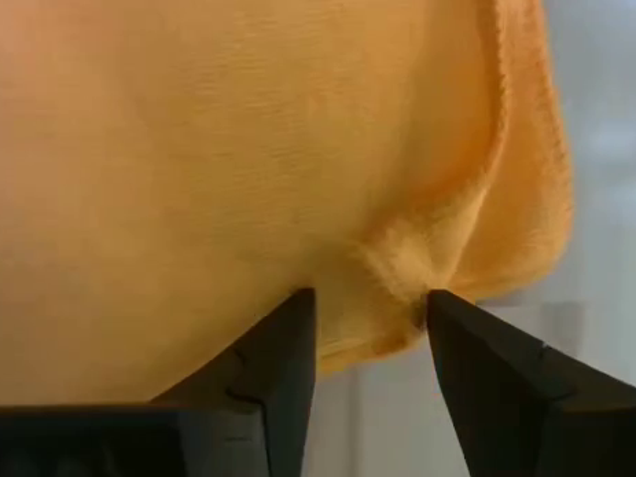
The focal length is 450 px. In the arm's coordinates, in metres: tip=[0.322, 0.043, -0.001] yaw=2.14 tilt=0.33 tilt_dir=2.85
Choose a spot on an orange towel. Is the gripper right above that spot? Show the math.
Orange towel: pixel (195, 149)
Going straight down, the gripper lands at: (374, 299)
Error right in the image ≈ -0.043 m
Error up in the image ≈ 0.038 m
Image right, in the arm's axes = (cos(yaw), sin(yaw)) = (cos(2.14), sin(2.14)) = (-0.539, 0.842)
Image up, in the arm's axes = (-sin(yaw), cos(yaw)) = (-0.842, -0.539)
Move = error right × image right + error up × image up = -0.043 × (-0.539, 0.842) + 0.038 × (-0.842, -0.539) = (-0.009, -0.057) m
New position = tip + move = (0.322, 0.043) + (-0.009, -0.057) = (0.313, -0.014) m
Length of the move = √((-0.009)² + (-0.057)²) = 0.058 m
Lined up (within 0.02 m)? 0.058 ≥ 0.02, so no
